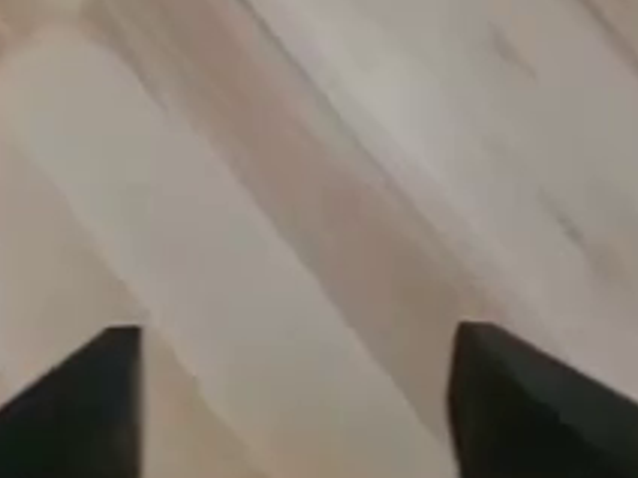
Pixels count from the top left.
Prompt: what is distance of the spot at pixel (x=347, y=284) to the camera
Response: 28.0cm

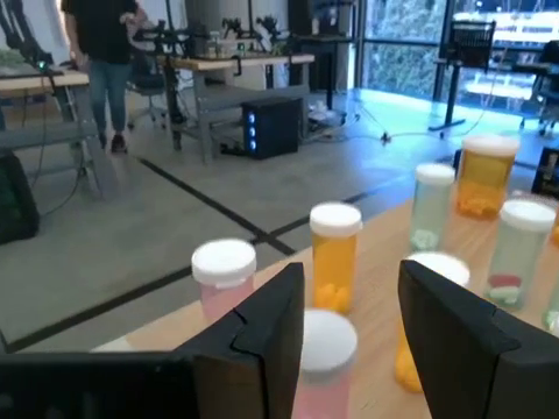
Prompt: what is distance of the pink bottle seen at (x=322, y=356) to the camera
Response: 10.8cm

